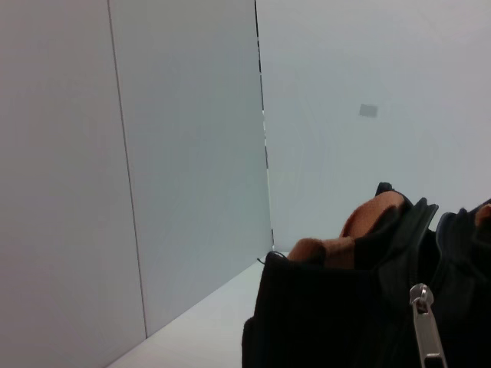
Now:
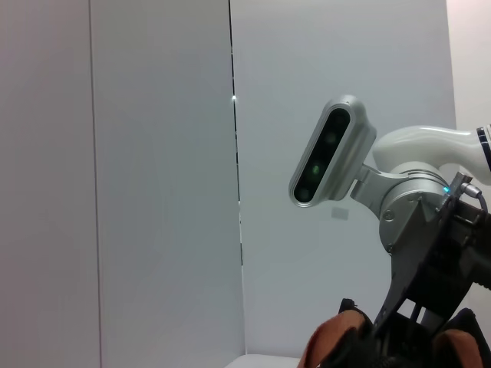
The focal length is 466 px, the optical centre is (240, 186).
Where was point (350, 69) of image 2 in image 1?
out of view
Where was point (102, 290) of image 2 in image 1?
[134, 190]
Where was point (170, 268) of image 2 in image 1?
[198, 170]
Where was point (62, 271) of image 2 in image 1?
[93, 170]
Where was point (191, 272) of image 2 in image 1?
[218, 174]
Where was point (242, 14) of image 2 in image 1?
out of view
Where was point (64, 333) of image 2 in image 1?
[101, 229]
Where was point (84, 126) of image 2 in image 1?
[101, 20]
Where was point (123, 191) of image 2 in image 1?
[146, 91]
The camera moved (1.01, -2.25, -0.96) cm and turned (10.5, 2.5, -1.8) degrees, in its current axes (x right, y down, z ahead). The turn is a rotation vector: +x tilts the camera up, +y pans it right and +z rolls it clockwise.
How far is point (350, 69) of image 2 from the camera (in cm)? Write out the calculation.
In image 1: out of view, so can't triangulate
Depth ≈ 86.6 cm
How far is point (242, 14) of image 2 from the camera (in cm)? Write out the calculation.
In image 1: out of view, so can't triangulate
Depth ≈ 94.8 cm
